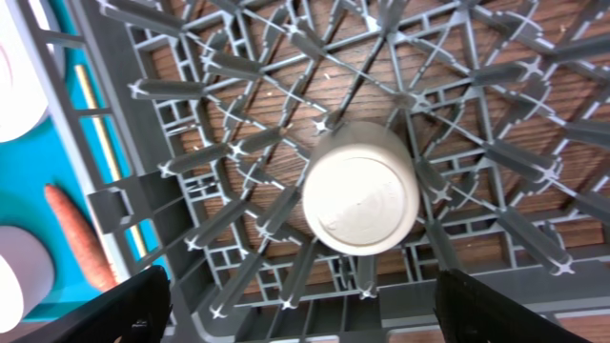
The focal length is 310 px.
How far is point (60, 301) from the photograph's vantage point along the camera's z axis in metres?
0.373

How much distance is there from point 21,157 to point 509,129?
46.9cm

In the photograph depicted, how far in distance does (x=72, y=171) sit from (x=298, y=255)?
25.9 centimetres

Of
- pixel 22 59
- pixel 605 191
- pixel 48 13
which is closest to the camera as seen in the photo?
pixel 605 191

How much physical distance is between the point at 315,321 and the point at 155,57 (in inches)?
10.66

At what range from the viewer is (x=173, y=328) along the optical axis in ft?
0.793

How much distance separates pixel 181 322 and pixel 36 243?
0.231 metres

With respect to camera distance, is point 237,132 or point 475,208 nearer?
point 475,208

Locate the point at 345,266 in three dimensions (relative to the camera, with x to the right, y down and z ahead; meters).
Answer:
(0.038, 0.084, 0.271)

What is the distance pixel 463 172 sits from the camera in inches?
9.26

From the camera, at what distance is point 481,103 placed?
22.0 cm

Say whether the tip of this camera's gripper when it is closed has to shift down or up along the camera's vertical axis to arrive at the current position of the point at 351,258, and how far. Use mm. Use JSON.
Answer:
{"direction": "down", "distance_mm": 41}

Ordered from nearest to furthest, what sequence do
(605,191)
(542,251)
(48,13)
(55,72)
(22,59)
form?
1. (542,251)
2. (55,72)
3. (605,191)
4. (48,13)
5. (22,59)

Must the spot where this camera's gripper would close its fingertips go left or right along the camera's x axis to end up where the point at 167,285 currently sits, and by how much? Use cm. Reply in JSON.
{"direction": "left", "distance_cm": 4.2}

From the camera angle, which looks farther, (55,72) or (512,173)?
(512,173)

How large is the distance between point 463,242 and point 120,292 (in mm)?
257

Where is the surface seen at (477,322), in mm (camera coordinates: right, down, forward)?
(42, 37, 74)

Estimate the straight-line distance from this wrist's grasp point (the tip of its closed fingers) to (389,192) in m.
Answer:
0.067

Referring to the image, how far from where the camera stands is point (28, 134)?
0.325 meters

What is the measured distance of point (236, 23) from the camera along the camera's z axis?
0.247 meters

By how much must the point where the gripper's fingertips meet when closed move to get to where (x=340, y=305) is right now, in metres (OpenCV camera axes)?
(0.034, 0.083, 0.174)

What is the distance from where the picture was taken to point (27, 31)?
18.6 cm

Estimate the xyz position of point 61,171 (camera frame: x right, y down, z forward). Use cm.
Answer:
(-25.7, 0.1, 32.6)

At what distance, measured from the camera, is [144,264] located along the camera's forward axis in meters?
0.226

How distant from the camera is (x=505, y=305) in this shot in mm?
68

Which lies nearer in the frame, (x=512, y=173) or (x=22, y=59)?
(x=512, y=173)

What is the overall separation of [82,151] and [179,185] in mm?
96
